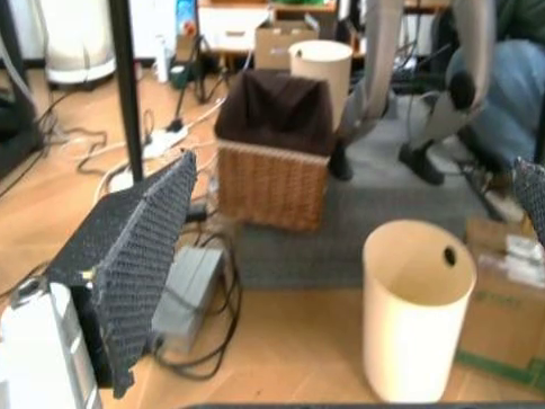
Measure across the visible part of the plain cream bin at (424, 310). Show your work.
Physical size ~ 20.6 cm
Endpoints: (363, 310), (466, 310)
Size in pixels = 466 - 363 = 103 px
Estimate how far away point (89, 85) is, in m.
2.279
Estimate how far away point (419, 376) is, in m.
0.736
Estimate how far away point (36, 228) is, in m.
1.247
